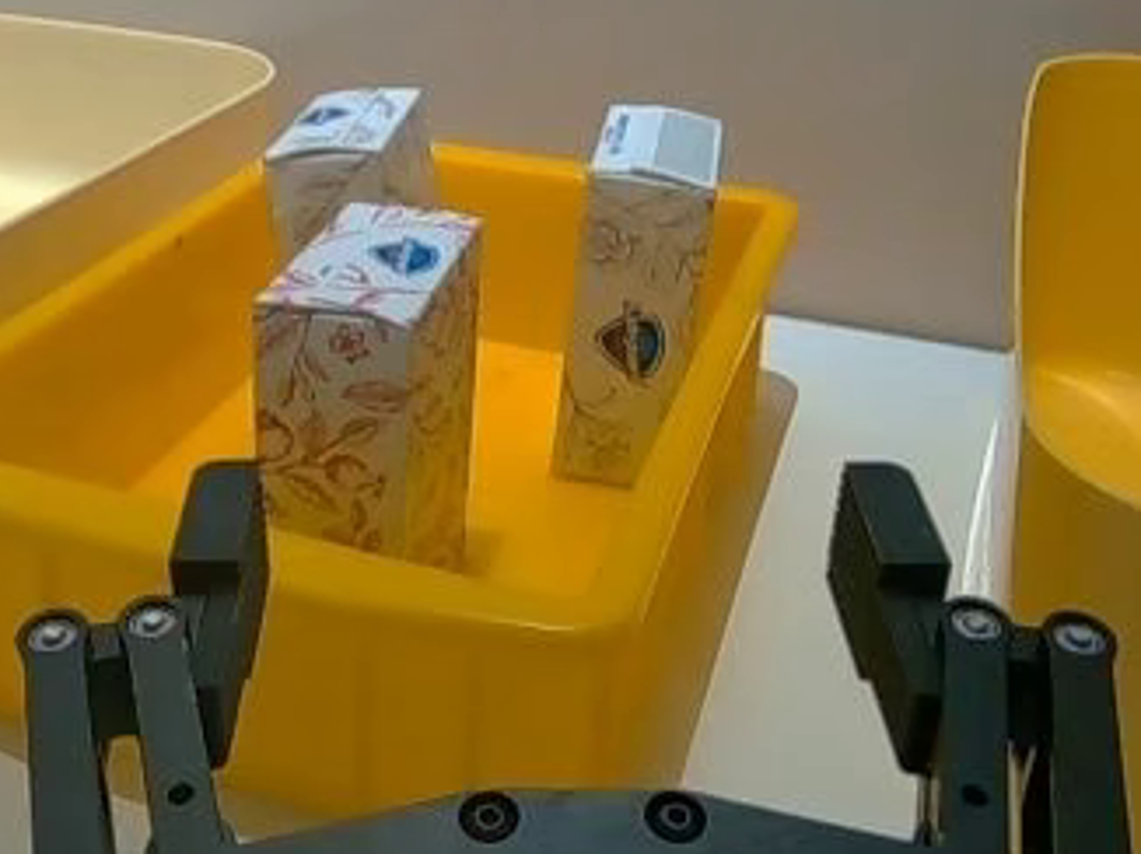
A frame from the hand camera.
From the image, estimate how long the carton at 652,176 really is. 110 millimetres or so.
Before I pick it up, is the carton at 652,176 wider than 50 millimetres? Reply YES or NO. NO
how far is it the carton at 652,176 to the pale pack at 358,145 Around 81 millimetres.
